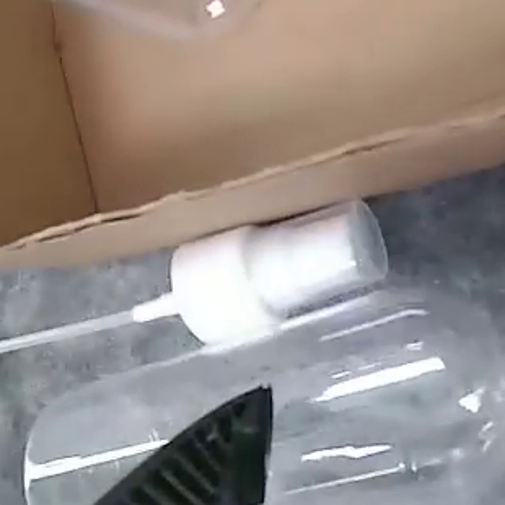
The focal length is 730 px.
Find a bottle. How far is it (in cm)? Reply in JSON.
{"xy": [395, 386], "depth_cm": 15.4}
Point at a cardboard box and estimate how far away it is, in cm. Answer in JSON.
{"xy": [427, 44], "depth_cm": 14.7}
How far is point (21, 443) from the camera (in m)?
0.190
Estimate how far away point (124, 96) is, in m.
0.173
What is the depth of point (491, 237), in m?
0.144
